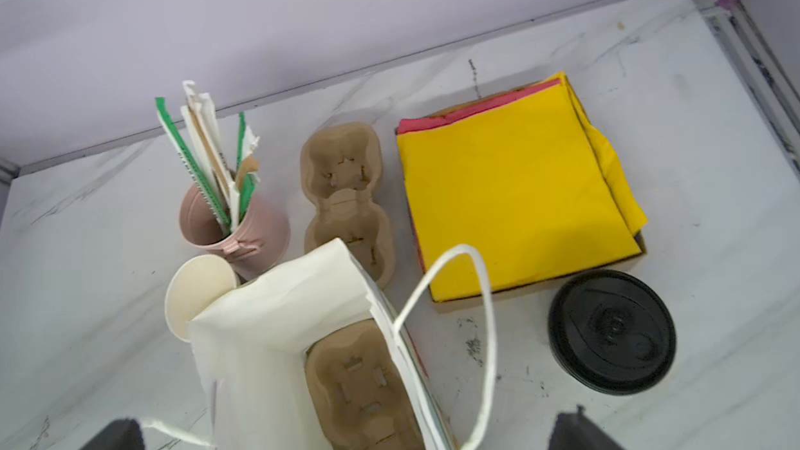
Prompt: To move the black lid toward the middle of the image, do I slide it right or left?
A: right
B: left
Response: B

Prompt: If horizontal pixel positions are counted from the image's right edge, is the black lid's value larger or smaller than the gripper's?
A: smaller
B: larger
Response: A

